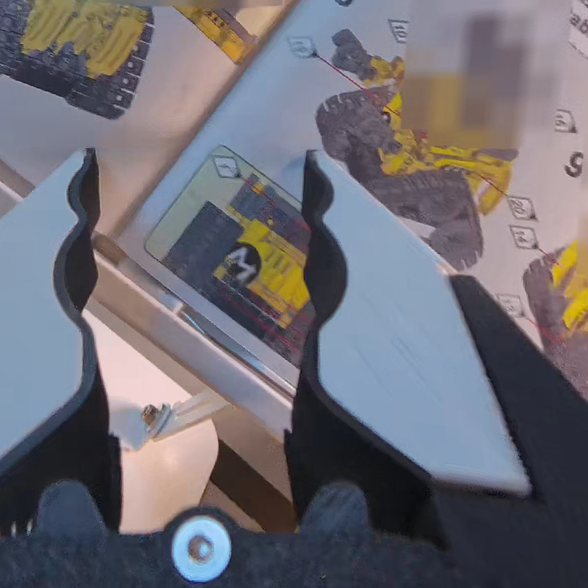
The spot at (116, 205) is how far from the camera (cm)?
14.8 cm.

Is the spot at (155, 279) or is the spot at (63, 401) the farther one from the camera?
The spot at (155, 279).

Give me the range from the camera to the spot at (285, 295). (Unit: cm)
16.1 cm.

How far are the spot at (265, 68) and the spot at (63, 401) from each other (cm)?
11.5 cm.

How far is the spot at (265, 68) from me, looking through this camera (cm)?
14.8 cm.

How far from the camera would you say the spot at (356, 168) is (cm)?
15.8 cm.

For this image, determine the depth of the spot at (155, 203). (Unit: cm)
15.0 cm.

